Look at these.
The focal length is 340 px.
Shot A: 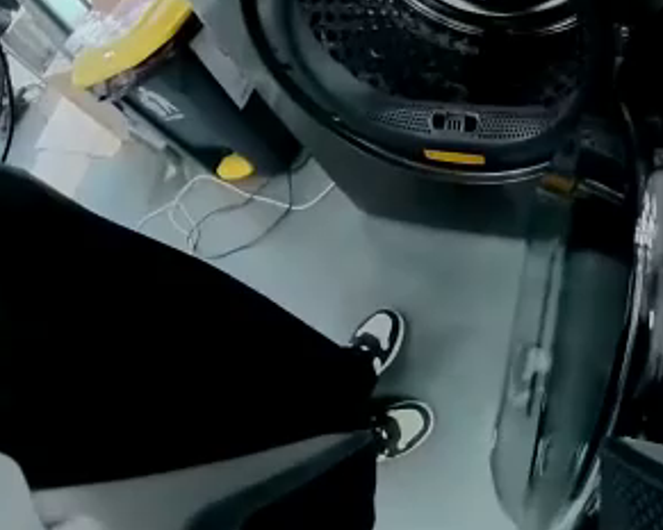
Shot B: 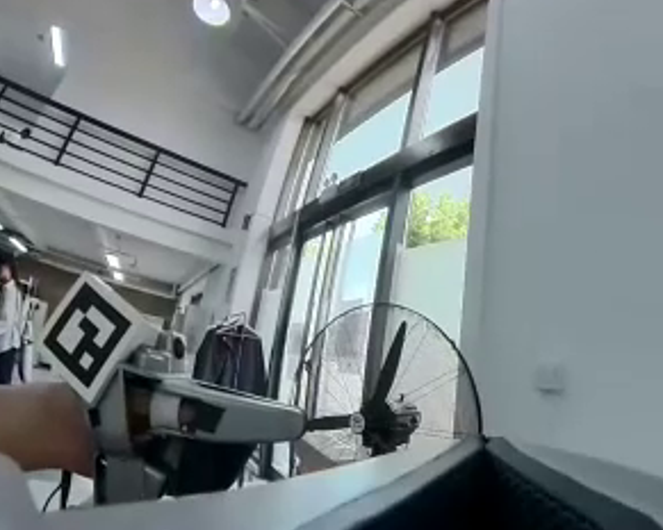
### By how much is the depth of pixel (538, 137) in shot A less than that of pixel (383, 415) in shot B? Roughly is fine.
24in

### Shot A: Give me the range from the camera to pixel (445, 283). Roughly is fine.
approximately 29in

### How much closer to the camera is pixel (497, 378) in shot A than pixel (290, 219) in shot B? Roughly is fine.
121in

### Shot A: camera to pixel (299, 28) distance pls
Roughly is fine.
approximately 17in

